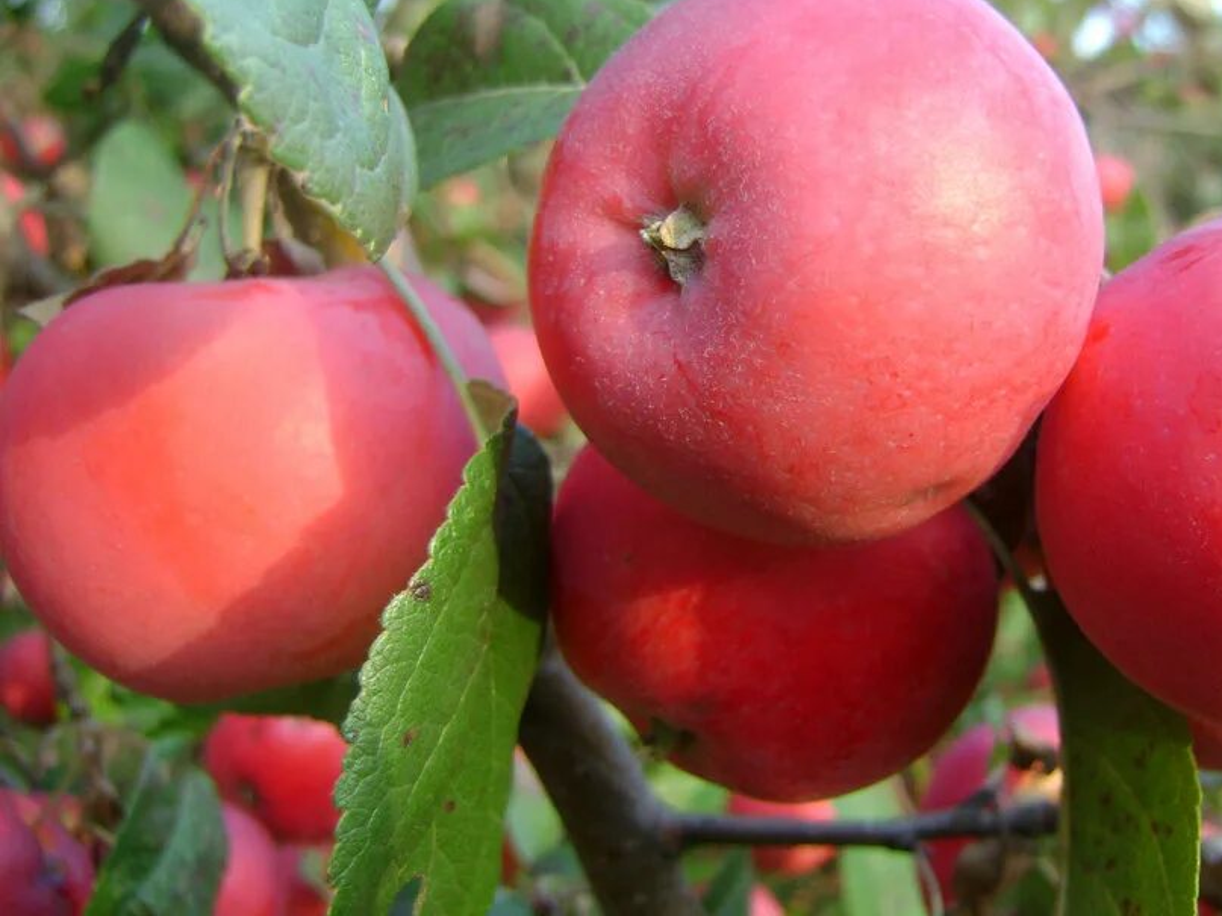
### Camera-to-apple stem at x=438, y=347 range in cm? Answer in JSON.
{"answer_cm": 22.0}

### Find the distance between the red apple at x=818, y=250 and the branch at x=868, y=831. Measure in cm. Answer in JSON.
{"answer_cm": 12.0}

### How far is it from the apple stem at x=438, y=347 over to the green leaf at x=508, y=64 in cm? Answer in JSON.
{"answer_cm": 4.4}

